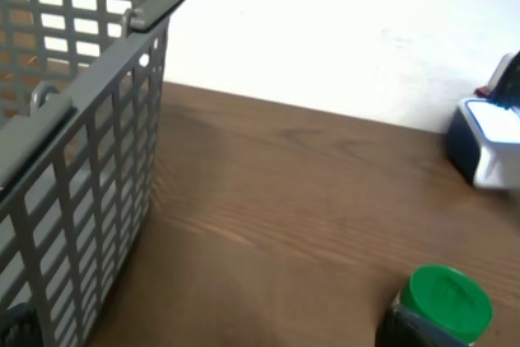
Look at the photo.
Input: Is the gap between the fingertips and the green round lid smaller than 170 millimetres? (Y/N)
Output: N.
